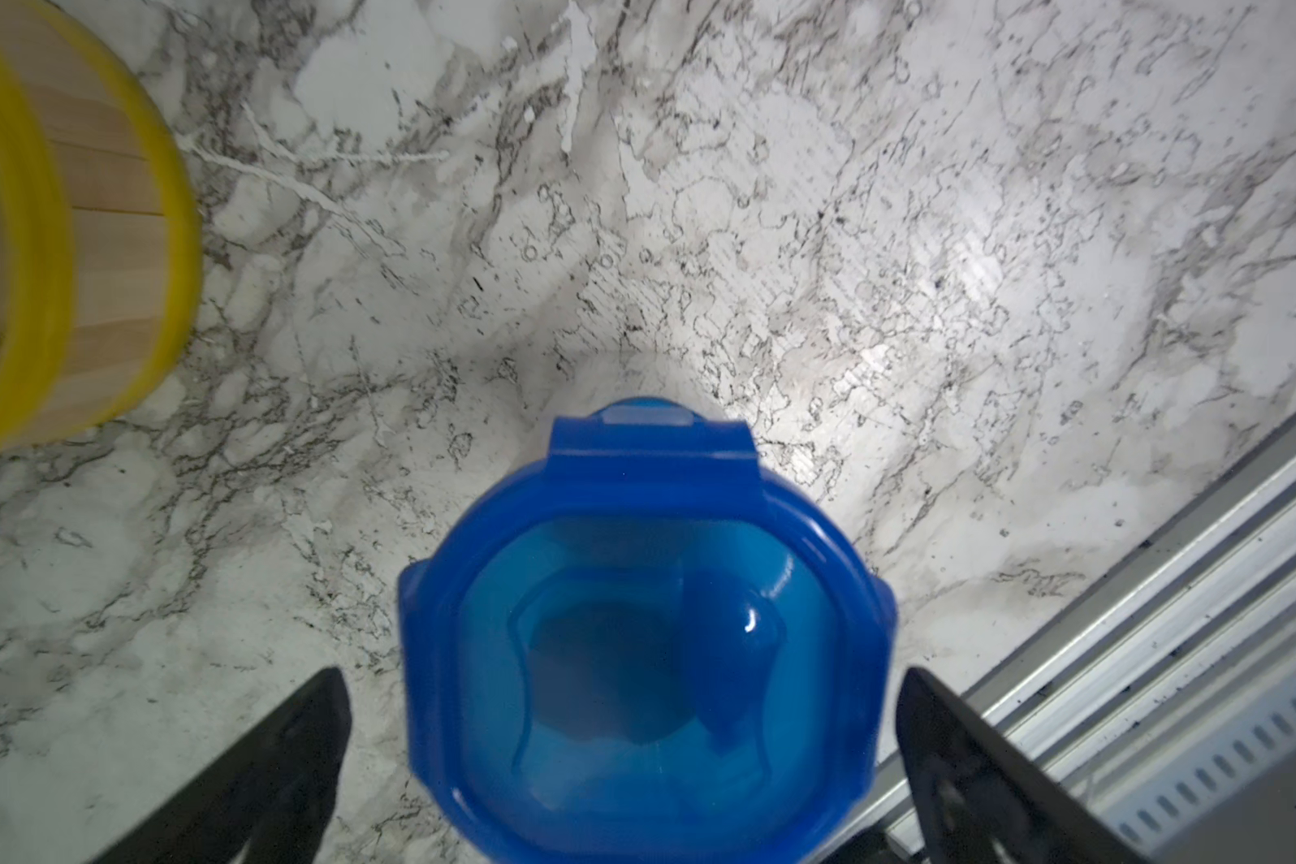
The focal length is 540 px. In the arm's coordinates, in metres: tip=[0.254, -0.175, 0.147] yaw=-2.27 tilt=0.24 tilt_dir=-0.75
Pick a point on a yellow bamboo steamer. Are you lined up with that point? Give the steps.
Yellow bamboo steamer: at (75, 257)
Where the gripper would land: (604, 436)
Offset right in the picture ≈ -0.162 m
Offset up in the picture ≈ 0.070 m
Picture right, in the arm's axes = (cos(yaw), sin(yaw)) = (cos(-2.27), sin(-2.27)) = (-0.644, -0.765)
Picture up, in the arm's axes = (-sin(yaw), cos(yaw)) = (0.765, -0.644)
Move = offset right × picture right + offset up × picture up = -0.162 × (-0.644, -0.765) + 0.070 × (0.765, -0.644) = (0.158, 0.079) m
Target = tip + move = (0.254, -0.175) + (0.158, 0.079) = (0.412, -0.096) m
Distance to move = √(0.158² + 0.079²) = 0.177 m
Lined up (within 0.02 m)? 0.177 ≥ 0.02, so no
